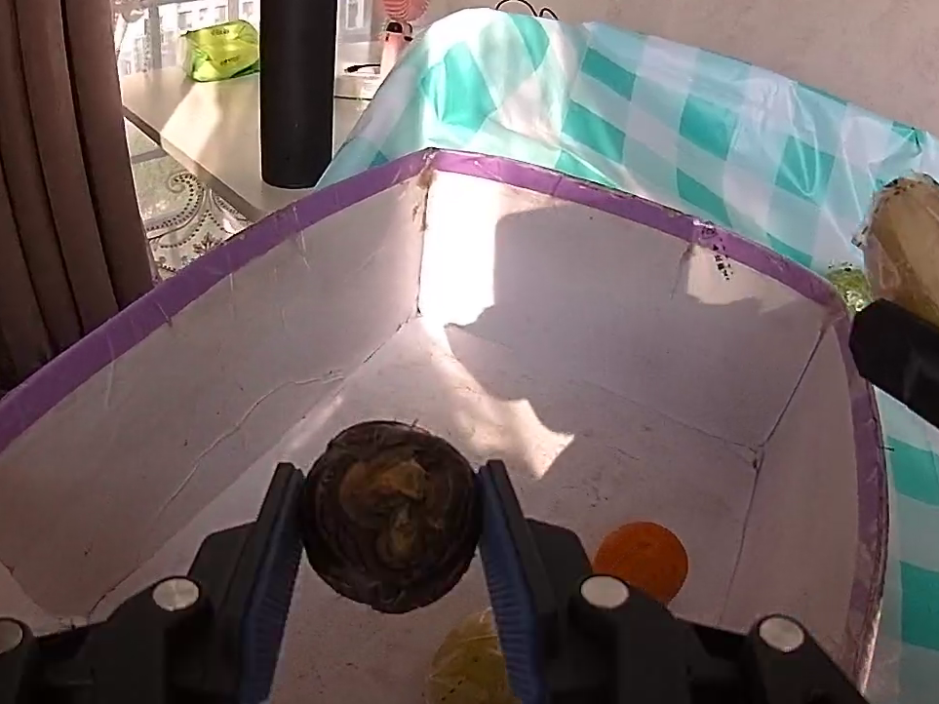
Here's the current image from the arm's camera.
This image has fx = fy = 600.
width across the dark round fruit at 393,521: 35 mm
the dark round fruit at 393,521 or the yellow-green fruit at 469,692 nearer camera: The dark round fruit
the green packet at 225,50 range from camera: 843 mm
